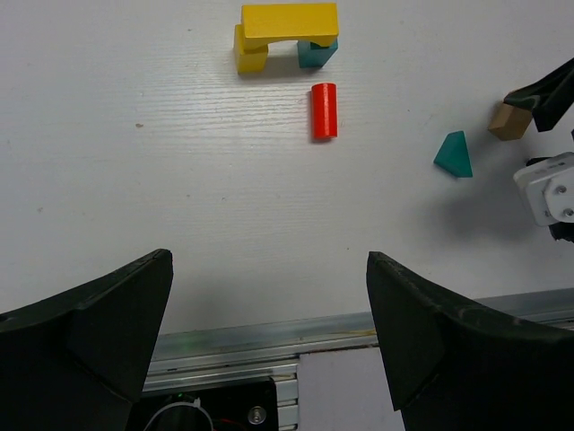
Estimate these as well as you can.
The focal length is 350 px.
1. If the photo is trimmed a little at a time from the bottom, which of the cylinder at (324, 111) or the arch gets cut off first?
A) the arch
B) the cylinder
B
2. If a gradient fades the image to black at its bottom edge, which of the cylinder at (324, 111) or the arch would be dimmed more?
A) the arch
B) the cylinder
B
